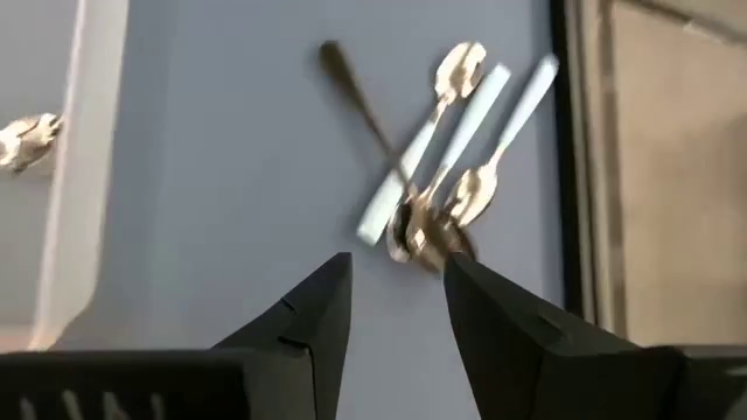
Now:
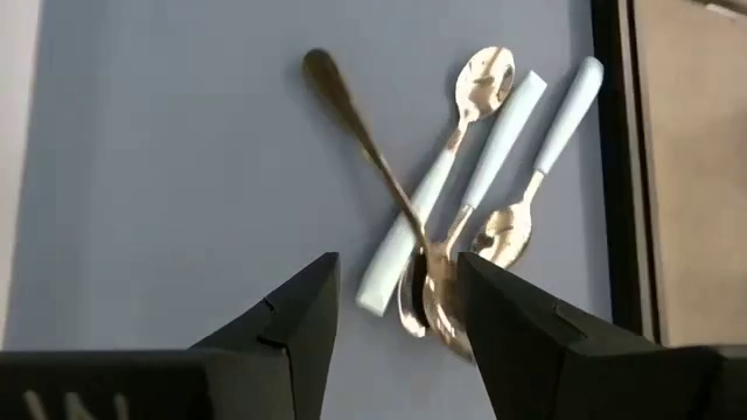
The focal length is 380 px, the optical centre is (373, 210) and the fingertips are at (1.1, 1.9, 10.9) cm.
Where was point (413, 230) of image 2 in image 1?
[402, 183]
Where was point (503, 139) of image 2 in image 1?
[474, 116]
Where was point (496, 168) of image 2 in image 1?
[468, 139]
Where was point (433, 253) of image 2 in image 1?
[417, 201]
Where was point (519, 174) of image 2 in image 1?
[487, 144]
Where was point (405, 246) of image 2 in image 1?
[395, 193]
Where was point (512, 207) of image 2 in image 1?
[480, 173]
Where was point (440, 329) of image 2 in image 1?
[420, 256]
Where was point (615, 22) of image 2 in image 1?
[564, 26]
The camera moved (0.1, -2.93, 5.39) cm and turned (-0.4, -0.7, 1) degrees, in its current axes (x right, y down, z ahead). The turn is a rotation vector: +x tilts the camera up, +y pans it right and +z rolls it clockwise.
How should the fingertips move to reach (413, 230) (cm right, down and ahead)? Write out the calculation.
Same point in image 1: (402, 183)
Lens distortion: small
Corrected for the turn = (402, 183) rotated by (0.4, 0.7, -1) degrees = (406, 180)
Shift in y = 180 - 230 = -50 px
Pixels from centre = 180 - 210 = -30 px
Depth = (focal length * move down - pixels from centre * move ahead) / shift = (380 * (-2.93) - (-30) * 5.39) / (-50) = (-1113.4 - (-161.7)) / (-50) = -951.7 / (-50) = 19.0 cm
Right of the camera = (x - centre x) * depth / focal length = (413 - 373) * 19.0 / 380 = 2.0 cm
Down from the camera = (y - centre y) * depth / focal length = (230 - 210) * 19.0 / 380 = 1.0 cm
From the fingertips = (right, down, depth) - fingertips = (2.0, 1.0, 19.0) - (1.1, 1.9, 10.9) = (0.9, -0.9, 8.1) cm
Between the fingers? no
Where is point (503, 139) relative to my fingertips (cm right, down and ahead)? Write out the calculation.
Same point in image 1: (474, 116)
Lens distortion: small
Corrected for the turn = (474, 116) rotated by (0.4, 0.7, -1) degrees = (477, 111)
Shift in y = 111 - 139 = -28 px
Pixels from centre = 111 - 210 = -99 px
Depth = (focal length * move down - pixels from centre * move ahead) / shift = (380 * (-2.93) - (-99) * 5.39) / (-28) = (-1113.4 - (-533.61)) / (-28) = -579.79 / (-28) = 20.7 cm
Right of the camera = (x - centre x) * depth / focal length = (503 - 373) * 20.7 / 380 = 7.1 cm
Down from the camera = (y - centre y) * depth / focal length = (139 - 210) * 20.7 / 380 = -3.9 cm
From the fingertips = (right, down, depth) - fingertips = (7.1, -3.9, 20.7) - (1.1, 1.9, 10.9) = (6.0, -5.8, 9.8) cm
Between the fingers? no
